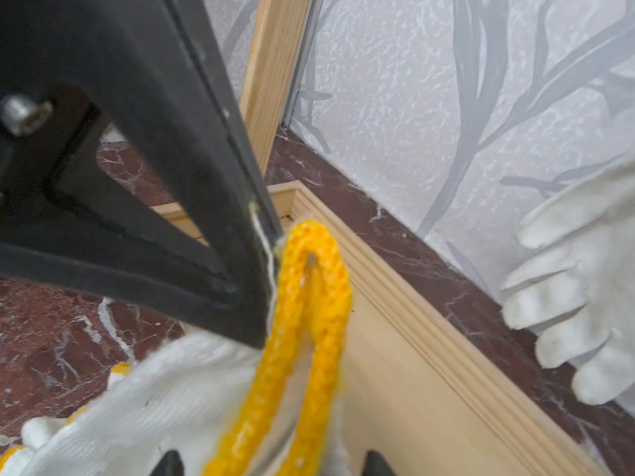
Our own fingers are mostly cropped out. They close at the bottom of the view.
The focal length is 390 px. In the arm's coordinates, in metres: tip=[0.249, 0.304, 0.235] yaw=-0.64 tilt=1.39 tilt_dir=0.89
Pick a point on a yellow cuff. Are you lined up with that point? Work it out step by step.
Yellow cuff: at (302, 345)
Where the gripper would land if lowered vertically: (271, 466)
Gap right in the image: about -0.003 m
Gap up in the image: about 0.002 m
Image right, in the arm's axes = (cos(yaw), sin(yaw)) = (cos(-0.64), sin(-0.64)) = (0.802, -0.597)
Image up, in the arm's axes = (-sin(yaw), cos(yaw)) = (0.597, 0.802)
Move = gap right * image right + gap up * image up = -0.003 * (0.802, -0.597) + 0.002 * (0.597, 0.802) = (-0.001, 0.003) m
Goal = tip + move = (0.249, 0.304) + (-0.001, 0.003) = (0.248, 0.307) m
Distance to move = sqrt((-0.001)^2 + 0.003^2) = 0.003 m
Lined up (within 0.02 m)? 0.003 < 0.02, so yes
